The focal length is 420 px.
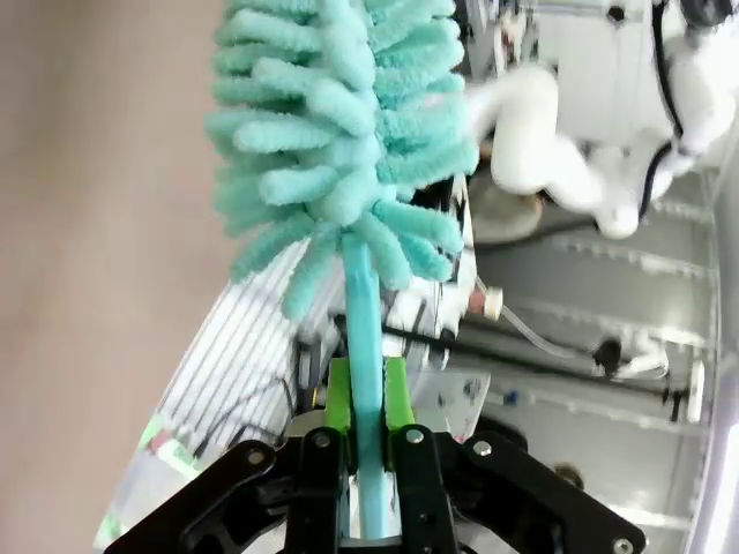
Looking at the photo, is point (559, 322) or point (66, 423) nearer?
point (66, 423)

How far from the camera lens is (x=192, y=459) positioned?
54.0 cm

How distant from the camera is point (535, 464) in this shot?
3.77 inches

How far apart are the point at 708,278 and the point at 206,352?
3411 mm

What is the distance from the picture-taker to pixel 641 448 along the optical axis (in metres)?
2.114

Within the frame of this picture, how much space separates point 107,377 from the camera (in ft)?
1.039

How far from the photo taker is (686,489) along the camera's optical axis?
186.8cm

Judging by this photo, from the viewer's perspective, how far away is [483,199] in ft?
6.818

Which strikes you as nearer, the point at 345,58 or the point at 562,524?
the point at 562,524

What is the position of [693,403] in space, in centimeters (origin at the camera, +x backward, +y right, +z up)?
(-43.8, 44.2, -16.4)

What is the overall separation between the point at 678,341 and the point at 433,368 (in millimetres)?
2270

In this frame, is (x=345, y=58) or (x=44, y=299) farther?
(x=44, y=299)

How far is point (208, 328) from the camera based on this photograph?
1.973ft

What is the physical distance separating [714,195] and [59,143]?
4303mm

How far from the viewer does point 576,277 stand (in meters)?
2.839

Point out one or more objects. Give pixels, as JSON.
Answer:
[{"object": "duster", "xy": [336, 139]}]

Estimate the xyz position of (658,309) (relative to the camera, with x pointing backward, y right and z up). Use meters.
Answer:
(-2.518, 2.067, -0.189)

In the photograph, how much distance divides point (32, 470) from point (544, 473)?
1.248 ft
